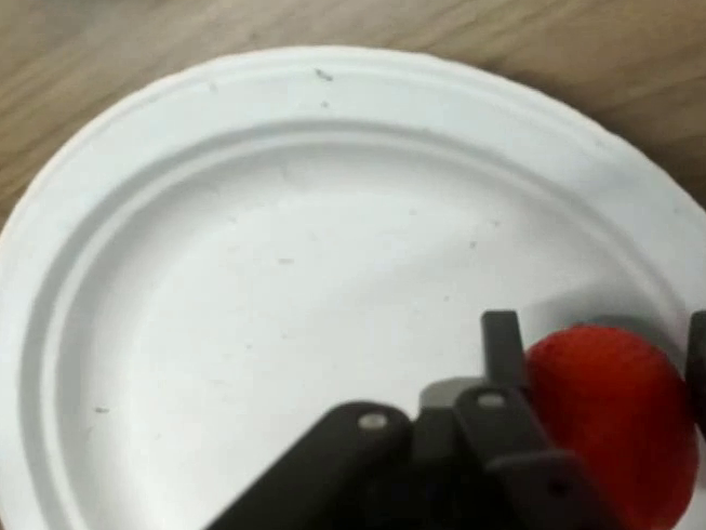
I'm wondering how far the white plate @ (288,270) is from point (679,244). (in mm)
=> 96
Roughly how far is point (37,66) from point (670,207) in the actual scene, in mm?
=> 164
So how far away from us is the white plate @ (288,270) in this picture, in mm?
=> 205
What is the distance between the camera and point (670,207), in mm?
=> 160
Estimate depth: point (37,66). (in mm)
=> 219
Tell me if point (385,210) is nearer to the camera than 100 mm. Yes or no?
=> no
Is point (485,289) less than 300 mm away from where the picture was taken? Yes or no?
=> yes
